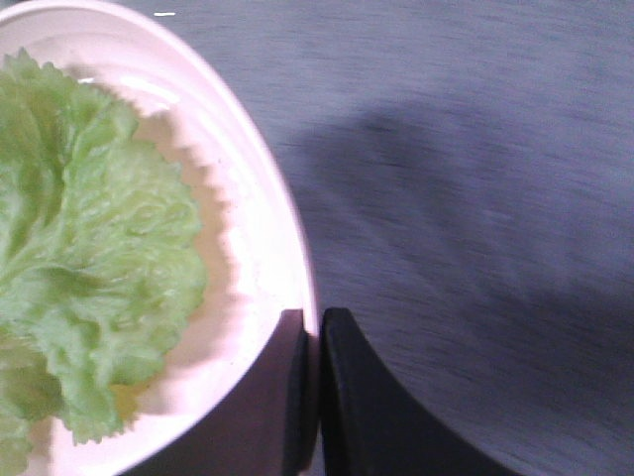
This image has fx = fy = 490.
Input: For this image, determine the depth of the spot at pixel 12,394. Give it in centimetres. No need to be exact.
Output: Approximately 15 centimetres.
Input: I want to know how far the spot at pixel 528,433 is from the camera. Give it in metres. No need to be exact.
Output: About 0.21 metres.
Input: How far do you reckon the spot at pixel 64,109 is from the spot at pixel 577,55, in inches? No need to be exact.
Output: approx 10 inches
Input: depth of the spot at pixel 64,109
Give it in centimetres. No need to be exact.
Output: Somewhere near 15 centimetres.
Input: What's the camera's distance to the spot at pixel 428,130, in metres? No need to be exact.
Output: The camera is 0.29 metres from the spot at pixel 428,130.
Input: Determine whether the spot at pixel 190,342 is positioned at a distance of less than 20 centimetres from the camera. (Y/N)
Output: Y.
